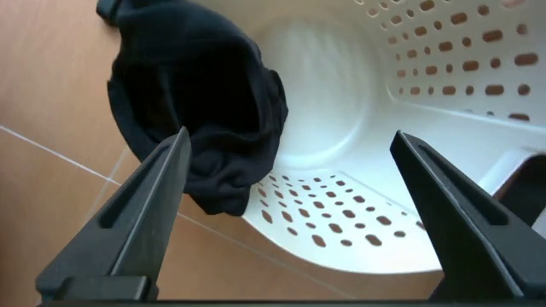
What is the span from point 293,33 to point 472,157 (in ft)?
1.129

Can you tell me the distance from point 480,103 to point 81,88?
0.640 metres

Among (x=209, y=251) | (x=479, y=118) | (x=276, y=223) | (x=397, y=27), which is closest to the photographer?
(x=276, y=223)

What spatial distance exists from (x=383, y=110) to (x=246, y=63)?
0.397m

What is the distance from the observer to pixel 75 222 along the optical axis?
0.535m

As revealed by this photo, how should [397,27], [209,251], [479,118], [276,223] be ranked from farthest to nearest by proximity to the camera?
[209,251] → [397,27] → [479,118] → [276,223]

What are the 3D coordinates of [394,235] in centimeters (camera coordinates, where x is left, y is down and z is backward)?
(-13.8, 9.3, -30.7)

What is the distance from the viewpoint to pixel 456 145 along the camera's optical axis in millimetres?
376

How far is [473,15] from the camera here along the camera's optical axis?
0.357m

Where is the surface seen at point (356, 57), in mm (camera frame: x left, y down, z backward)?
(-162, -181, -524)

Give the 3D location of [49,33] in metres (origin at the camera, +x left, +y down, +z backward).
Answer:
(0.377, -0.203, -0.469)

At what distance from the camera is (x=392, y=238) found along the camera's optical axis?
30.4 centimetres

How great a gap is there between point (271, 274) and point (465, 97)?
50.1 cm

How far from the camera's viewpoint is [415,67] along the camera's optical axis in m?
0.473

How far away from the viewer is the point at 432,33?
1.385ft

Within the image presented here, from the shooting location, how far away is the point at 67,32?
472 mm

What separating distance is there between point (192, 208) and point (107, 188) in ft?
0.538

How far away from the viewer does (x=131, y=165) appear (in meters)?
0.529

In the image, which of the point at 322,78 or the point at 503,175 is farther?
the point at 322,78

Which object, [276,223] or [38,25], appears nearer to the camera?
[276,223]

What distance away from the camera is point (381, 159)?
1.522ft

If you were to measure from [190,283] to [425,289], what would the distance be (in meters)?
0.574

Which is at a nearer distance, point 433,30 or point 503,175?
point 503,175
